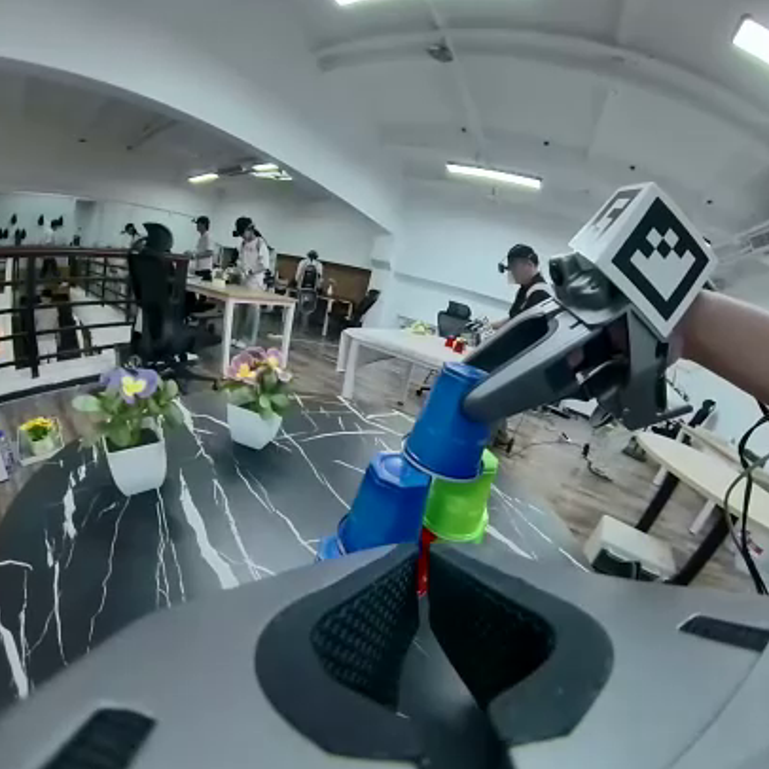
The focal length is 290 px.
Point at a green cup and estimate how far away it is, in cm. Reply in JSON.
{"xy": [455, 516], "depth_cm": 25.7}
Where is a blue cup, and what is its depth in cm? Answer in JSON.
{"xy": [446, 442], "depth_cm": 20.7}
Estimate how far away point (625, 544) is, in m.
1.153
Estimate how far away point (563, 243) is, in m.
3.772
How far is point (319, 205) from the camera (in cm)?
437.0
